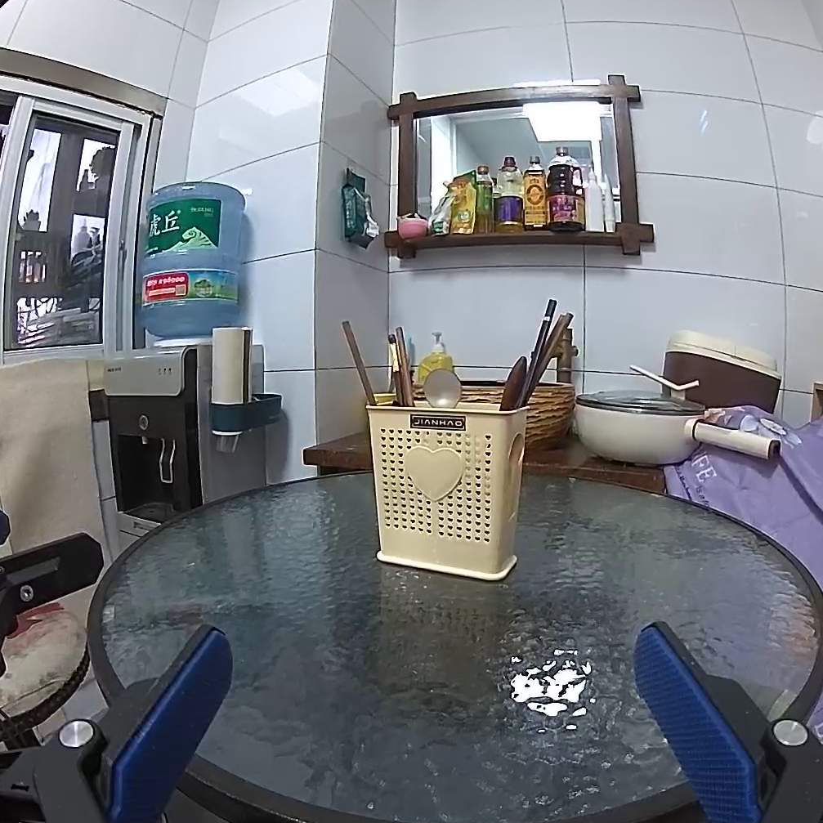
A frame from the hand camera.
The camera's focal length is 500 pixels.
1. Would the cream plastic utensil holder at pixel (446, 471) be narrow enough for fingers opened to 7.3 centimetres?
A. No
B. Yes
A
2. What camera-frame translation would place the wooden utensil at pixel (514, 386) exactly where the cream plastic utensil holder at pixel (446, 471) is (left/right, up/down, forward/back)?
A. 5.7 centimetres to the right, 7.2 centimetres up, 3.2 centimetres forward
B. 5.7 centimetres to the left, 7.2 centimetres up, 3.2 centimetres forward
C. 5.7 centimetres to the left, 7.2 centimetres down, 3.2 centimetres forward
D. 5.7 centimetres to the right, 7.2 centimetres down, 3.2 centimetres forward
C
